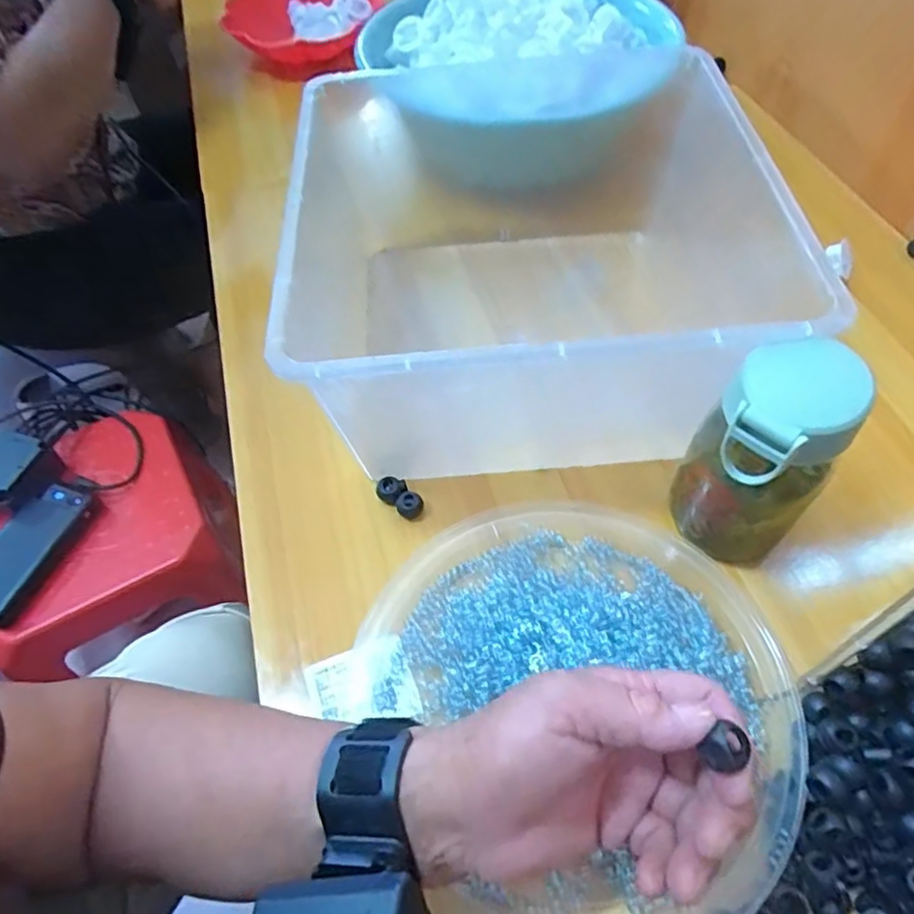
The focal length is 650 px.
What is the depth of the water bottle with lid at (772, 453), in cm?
35.6
